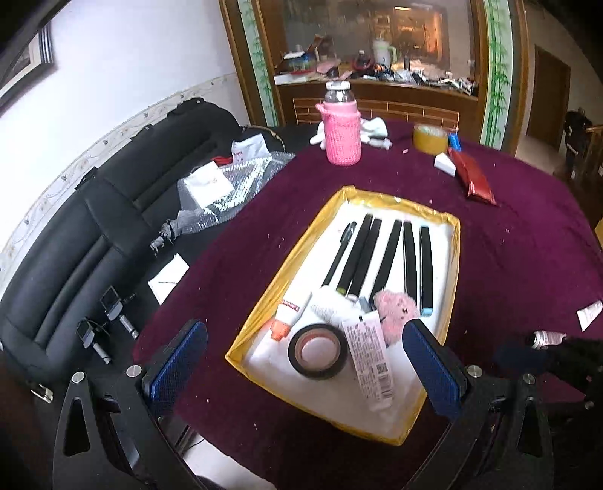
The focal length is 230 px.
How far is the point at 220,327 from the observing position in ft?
0.886

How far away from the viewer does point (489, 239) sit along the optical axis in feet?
0.943

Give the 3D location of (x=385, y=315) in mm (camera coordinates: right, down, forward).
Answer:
(84, 62, 219)

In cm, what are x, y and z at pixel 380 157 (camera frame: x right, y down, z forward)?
(18.3, -22.5, 48.2)

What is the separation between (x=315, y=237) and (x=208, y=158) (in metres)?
1.083

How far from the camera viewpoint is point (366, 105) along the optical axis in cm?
101.3

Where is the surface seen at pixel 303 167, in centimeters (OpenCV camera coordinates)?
(0.3, -19.5, 49.0)

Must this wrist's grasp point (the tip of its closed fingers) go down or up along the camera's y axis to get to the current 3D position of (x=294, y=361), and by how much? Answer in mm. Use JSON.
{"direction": "down", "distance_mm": 76}

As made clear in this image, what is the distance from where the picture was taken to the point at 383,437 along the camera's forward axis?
0.506 feet

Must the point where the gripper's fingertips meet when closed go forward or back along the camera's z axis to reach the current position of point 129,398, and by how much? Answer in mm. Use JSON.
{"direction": "back", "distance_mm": 85}

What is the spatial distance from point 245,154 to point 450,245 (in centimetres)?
100.0

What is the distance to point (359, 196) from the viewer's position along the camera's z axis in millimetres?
337

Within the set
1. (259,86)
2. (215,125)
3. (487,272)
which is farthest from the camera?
(259,86)

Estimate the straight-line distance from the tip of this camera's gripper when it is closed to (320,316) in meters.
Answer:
0.134

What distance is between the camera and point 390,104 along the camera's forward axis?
3.122 feet

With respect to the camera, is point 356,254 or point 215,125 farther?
point 215,125

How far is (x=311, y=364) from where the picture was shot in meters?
0.225

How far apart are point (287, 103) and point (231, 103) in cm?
49.7

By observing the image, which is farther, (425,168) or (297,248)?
(425,168)

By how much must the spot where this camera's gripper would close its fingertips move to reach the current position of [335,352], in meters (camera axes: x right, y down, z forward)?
(0.035, 0.068, 0.097)

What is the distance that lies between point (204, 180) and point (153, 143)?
0.370 metres

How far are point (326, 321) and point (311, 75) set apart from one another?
1.370m

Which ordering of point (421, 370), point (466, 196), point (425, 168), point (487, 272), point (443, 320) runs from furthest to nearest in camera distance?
point (425, 168)
point (466, 196)
point (487, 272)
point (443, 320)
point (421, 370)

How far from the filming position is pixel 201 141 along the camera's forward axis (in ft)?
3.539

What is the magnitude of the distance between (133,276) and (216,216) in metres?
0.449

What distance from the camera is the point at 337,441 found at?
0.546 ft

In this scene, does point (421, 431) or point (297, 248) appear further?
point (297, 248)
